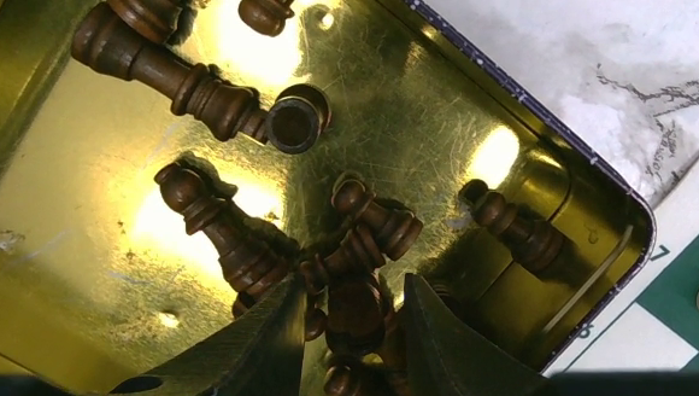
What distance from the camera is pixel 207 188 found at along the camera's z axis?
16.2cm

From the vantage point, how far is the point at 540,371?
127 millimetres

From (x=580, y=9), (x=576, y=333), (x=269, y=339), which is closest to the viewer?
(x=269, y=339)

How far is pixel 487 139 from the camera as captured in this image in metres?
0.163

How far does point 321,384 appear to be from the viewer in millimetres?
189

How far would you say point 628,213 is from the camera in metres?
0.123

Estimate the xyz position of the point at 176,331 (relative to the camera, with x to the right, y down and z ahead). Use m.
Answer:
(-0.059, 0.046, 0.181)

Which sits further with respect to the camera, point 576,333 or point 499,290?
point 499,290

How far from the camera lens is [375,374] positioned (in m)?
0.177

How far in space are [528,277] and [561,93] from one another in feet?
0.192

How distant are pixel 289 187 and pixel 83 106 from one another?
66mm

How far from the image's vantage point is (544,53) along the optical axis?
0.522 feet

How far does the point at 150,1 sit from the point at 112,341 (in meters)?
0.113

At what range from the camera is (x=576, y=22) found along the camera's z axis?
15.6 centimetres

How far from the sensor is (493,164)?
16.6cm

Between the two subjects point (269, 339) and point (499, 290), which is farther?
point (499, 290)

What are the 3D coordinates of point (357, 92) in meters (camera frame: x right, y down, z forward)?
(0.003, -0.032, 0.161)

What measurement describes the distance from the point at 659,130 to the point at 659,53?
24 mm

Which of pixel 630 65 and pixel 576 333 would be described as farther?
pixel 630 65

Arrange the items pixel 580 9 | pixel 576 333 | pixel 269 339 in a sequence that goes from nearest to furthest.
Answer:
pixel 269 339
pixel 576 333
pixel 580 9

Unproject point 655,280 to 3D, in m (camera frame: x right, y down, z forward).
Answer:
(0.109, 0.029, 0.178)

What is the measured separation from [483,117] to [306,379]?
4.35 inches
